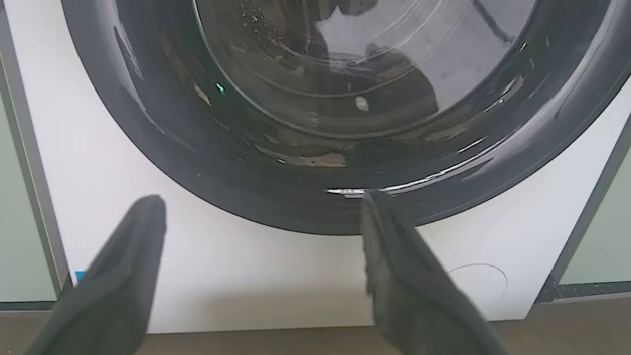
Q1. Is it the case that the spot at <31, 3> is closer to the camera than the spot at <336, 112>?
a) Yes
b) No
A1. a

Q2. Is it the case that the spot at <431, 231> is closer to the camera than the spot at <381, 172>?
a) Yes
b) No
A2. b

Q3. For this image, is the spot at <244, 25> less than 74 cm away from the camera?
a) No
b) Yes
A3. b

